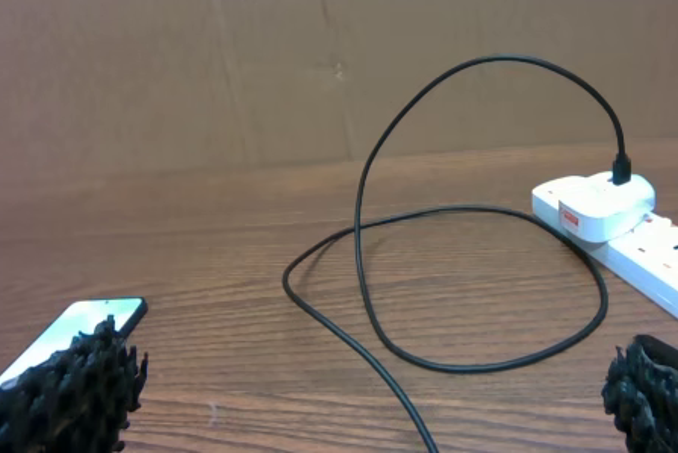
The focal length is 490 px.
the phone at (x=90, y=311) depth along approach from the gripper tips (centimetres): 26.0
the phone at (x=90, y=311) L/R of the gripper: left
